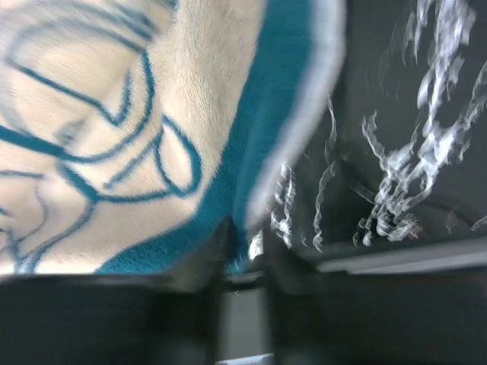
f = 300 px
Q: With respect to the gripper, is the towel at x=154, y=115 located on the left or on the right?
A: left
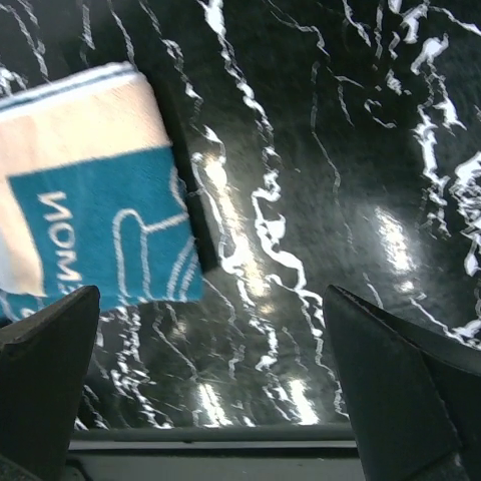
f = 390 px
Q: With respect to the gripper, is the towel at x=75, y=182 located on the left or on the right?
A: left
